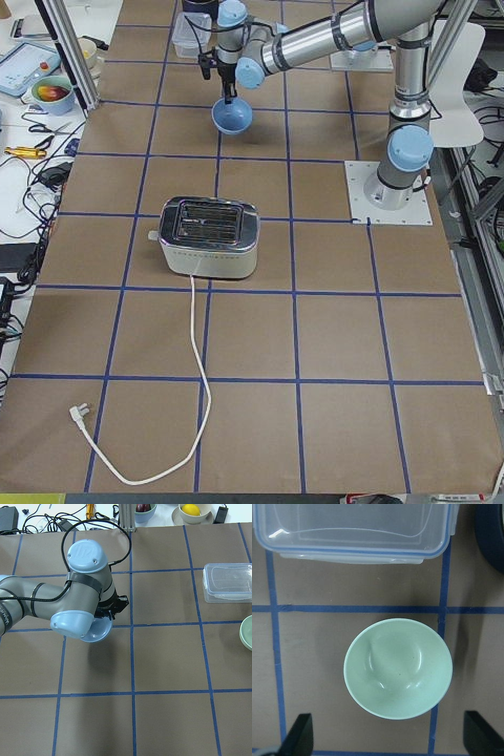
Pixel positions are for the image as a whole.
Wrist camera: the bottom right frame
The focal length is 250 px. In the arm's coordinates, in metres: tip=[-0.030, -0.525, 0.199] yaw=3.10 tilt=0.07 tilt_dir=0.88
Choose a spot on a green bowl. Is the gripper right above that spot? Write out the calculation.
Green bowl: pixel (398, 667)
Going straight down, the gripper lands at: (382, 645)
Gap right in the image ≈ 0.023 m
Gap up in the image ≈ -0.034 m
Image right, in the arm's axes = (cos(yaw), sin(yaw)) = (cos(3.10), sin(3.10)) = (-0.999, 0.042)
Image up, in the arm's axes = (-sin(yaw), cos(yaw)) = (-0.042, -0.999)
Move = gap right · image right + gap up · image up = 0.023 · (-0.999, 0.042) + (-0.034) · (-0.042, -0.999) = (-0.022, 0.035) m
Target = tip + move = (-0.030, -0.525) + (-0.022, 0.035) = (-0.052, -0.490) m
Distance to move = √((-0.022)² + 0.035²) = 0.041 m
Lined up (within 0.02 m)? 0.041 ≥ 0.02, so no
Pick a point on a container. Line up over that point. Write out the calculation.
Container: pixel (351, 526)
Going straight down, the gripper lands at: (382, 645)
Gap right in the image ≈ -0.036 m
Gap up in the image ≈ 0.161 m
Image right, in the arm's axes = (cos(yaw), sin(yaw)) = (cos(3.10), sin(3.10)) = (-0.999, 0.042)
Image up, in the arm's axes = (-sin(yaw), cos(yaw)) = (-0.042, -0.999)
Move = gap right · image right + gap up · image up = -0.036 · (-0.999, 0.042) + 0.161 · (-0.042, -0.999) = (0.029, -0.162) m
Target = tip + move = (-0.030, -0.525) + (0.029, -0.162) = (-0.001, -0.687) m
Distance to move = √(0.029² + (-0.162)²) = 0.165 m
Lined up before moving (within 0.02 m)? 0.165 ≥ 0.02, so no
